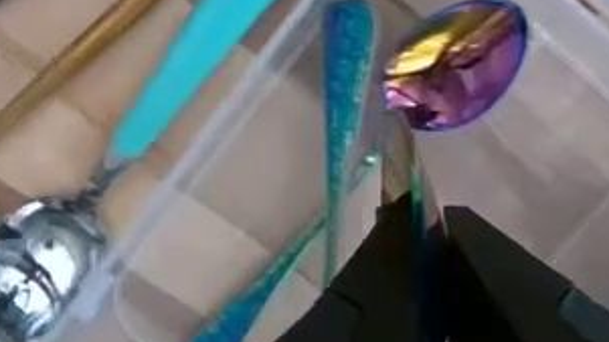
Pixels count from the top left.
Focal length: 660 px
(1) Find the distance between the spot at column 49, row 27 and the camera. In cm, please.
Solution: 21.3 centimeters
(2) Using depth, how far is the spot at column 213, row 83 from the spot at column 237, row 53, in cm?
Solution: 1.3 centimeters
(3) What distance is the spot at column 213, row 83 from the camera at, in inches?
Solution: 8.5 inches
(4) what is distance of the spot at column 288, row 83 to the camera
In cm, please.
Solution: 21.5 centimeters
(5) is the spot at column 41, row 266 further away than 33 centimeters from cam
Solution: no
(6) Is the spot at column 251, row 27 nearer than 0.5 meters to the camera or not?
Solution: yes
